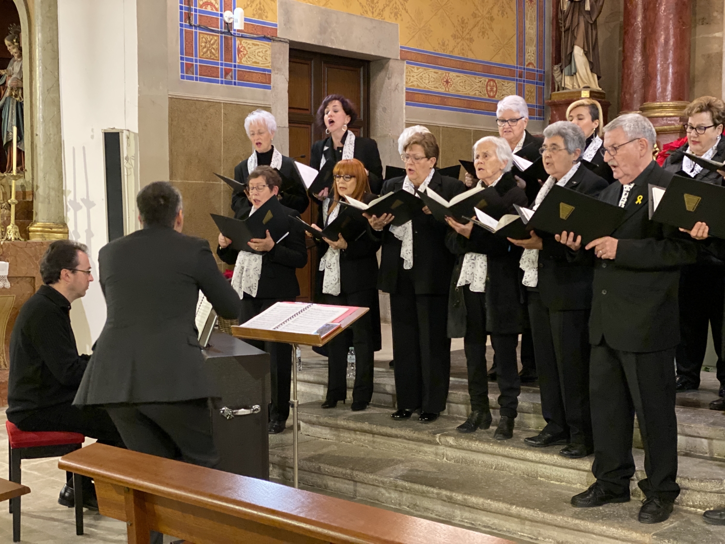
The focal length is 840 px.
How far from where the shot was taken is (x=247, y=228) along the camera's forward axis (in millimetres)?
4473

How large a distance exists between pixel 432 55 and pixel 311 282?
2.63m

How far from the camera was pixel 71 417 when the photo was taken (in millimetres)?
3834

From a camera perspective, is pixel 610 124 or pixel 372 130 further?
pixel 372 130

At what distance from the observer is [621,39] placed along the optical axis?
9.26m

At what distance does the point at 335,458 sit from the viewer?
454cm

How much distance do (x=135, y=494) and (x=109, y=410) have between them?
2.40ft

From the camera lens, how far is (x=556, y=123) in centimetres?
386

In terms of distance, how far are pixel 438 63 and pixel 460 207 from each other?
4.88 metres

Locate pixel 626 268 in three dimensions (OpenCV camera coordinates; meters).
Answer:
(1.05, -0.01, 3.36)

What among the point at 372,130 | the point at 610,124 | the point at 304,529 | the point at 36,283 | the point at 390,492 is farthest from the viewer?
the point at 372,130

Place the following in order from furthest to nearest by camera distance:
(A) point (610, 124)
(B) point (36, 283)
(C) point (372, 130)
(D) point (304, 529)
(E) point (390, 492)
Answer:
(C) point (372, 130) > (B) point (36, 283) > (E) point (390, 492) > (A) point (610, 124) > (D) point (304, 529)

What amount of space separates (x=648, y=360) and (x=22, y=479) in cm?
326

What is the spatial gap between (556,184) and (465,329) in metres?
1.06

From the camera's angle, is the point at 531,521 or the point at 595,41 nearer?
the point at 531,521

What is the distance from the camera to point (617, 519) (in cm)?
338

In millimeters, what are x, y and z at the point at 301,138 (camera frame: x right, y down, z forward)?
(-556, -1228, 7746)

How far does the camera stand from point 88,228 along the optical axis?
22.1 feet

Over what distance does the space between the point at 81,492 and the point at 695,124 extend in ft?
11.5

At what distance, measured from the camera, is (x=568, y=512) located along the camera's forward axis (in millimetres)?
3512

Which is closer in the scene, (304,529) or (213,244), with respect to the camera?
(304,529)

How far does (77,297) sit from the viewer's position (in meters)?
3.89

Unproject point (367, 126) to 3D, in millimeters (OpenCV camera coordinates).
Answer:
(45, -1435, 8328)
